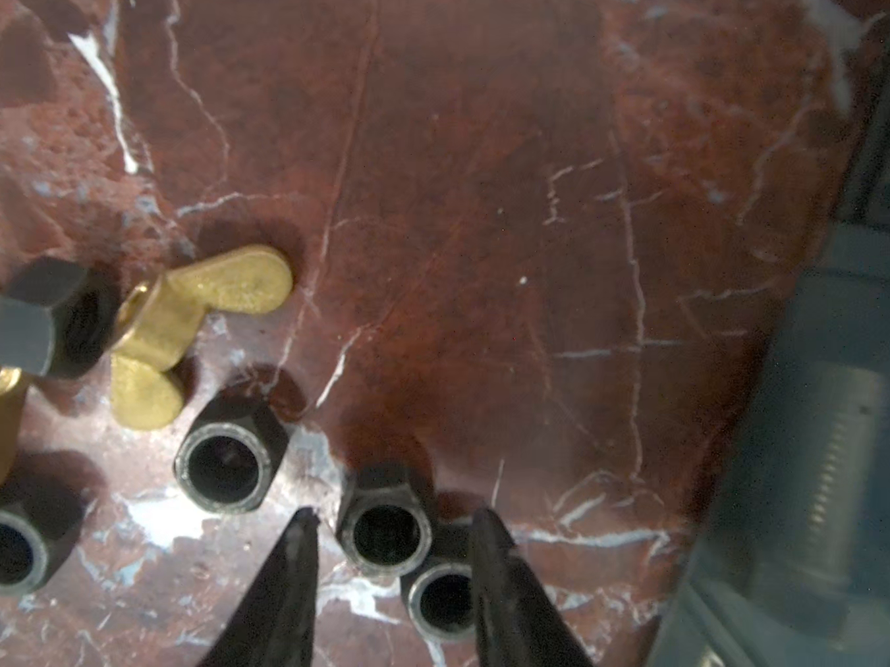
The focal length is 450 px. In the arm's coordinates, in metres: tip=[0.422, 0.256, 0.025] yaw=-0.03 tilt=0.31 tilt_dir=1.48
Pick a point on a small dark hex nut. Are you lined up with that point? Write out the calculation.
Small dark hex nut: pixel (51, 314)
Going straight down, the gripper lands at: (395, 519)
Gap right in the image ≈ -0.061 m
Gap up in the image ≈ 0.045 m
Image right, in the arm's axes = (cos(yaw), sin(yaw)) = (cos(-0.03), sin(-0.03)) = (1.000, -0.030)
Image up, in the arm's axes = (-sin(yaw), cos(yaw)) = (0.030, 1.000)
Move = gap right * image right + gap up * image up = -0.061 * (1.000, -0.030) + 0.045 * (0.030, 1.000) = (-0.060, 0.047) m
Target = tip + move = (0.422, 0.256) + (-0.060, 0.047) = (0.362, 0.303) m
Distance to move = sqrt((-0.060)^2 + 0.047^2) = 0.076 m
Lined up (within 0.02 m)? 0.076 >= 0.02, so no
